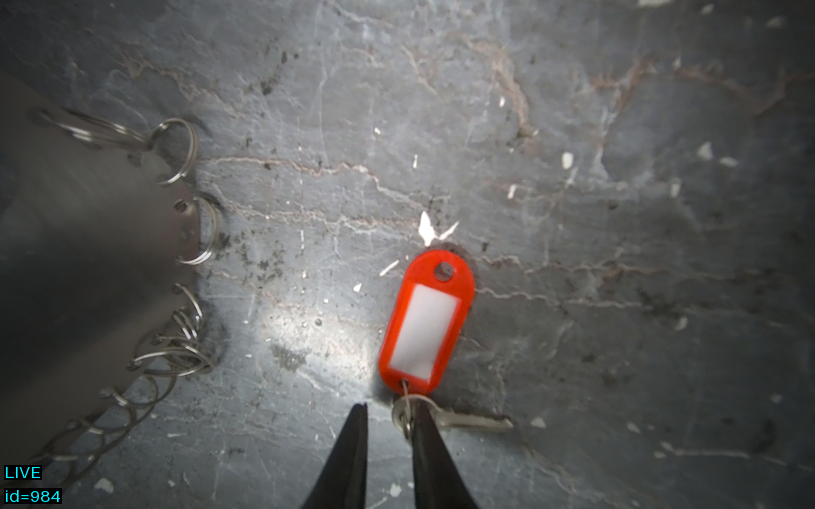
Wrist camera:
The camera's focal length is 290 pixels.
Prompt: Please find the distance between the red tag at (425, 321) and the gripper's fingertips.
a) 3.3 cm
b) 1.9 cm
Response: a) 3.3 cm

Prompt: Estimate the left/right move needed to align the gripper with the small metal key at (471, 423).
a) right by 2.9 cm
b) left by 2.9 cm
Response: a) right by 2.9 cm

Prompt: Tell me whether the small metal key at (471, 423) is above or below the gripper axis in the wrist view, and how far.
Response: Down by 0.4 cm.

